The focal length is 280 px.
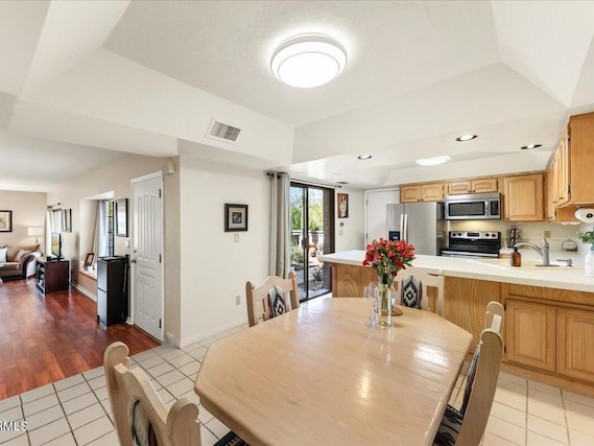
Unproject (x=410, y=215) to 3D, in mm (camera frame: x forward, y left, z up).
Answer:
(5082, -2026, 130)

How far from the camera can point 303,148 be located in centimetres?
323

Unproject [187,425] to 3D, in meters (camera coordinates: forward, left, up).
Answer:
(0.54, 0.22, -0.40)

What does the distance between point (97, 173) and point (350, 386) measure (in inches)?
219

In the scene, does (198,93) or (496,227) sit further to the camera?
(496,227)

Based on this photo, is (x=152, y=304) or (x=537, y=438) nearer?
(x=537, y=438)

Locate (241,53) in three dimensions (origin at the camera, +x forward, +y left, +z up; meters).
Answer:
(1.82, 0.37, 1.11)

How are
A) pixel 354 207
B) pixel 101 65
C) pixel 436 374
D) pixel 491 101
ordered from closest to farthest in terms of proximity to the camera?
pixel 436 374 → pixel 101 65 → pixel 491 101 → pixel 354 207

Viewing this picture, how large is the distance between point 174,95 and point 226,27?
2.71 feet

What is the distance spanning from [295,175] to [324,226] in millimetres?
1370

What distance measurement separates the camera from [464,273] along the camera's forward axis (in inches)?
101

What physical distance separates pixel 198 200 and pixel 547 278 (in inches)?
130

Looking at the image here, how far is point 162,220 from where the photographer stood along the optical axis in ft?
10.6

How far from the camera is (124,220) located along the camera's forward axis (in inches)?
161

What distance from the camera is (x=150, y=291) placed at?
338 cm

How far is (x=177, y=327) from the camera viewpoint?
3.02 metres

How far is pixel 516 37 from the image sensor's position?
159cm

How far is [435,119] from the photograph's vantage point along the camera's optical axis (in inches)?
92.4

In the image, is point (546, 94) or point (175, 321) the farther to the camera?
point (175, 321)

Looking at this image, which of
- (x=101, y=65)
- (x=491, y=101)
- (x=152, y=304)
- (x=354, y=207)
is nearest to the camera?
(x=101, y=65)

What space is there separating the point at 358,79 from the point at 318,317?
1774 millimetres

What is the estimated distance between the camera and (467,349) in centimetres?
143

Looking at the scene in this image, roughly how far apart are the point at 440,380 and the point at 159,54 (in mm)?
2362
